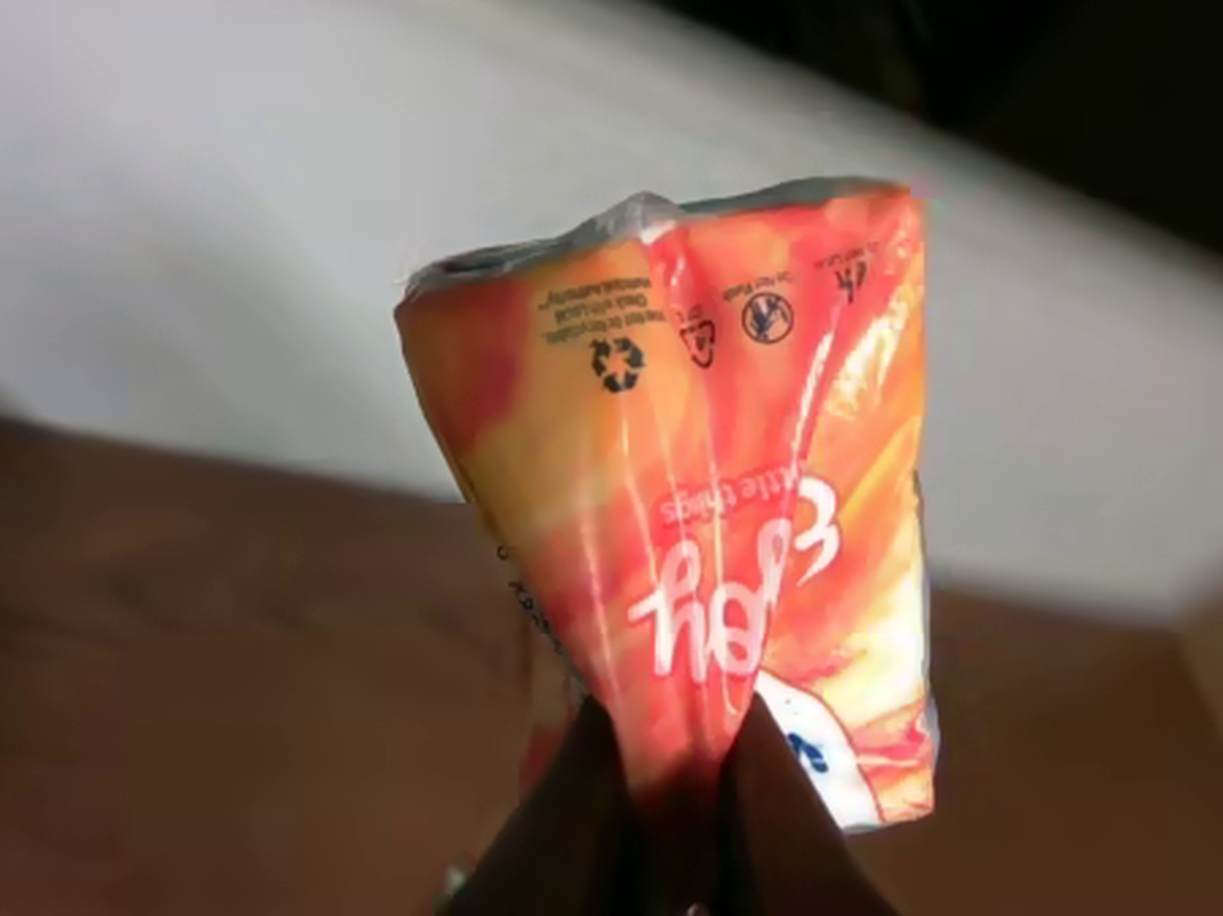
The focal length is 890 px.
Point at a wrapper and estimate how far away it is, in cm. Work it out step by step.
Pixel: (664, 360)
Edge pixels: (658, 198), (674, 788)
Span in pixels = √((674 - 658)² + (788 - 198)²) = 590 px
Real span ≈ 5.4 cm
Depth = focal length · real span / span in pixels = 890 · 5.4 / 590 = 8.1 cm
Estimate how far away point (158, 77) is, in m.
0.397
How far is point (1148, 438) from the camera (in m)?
0.750
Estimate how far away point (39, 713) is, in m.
0.468
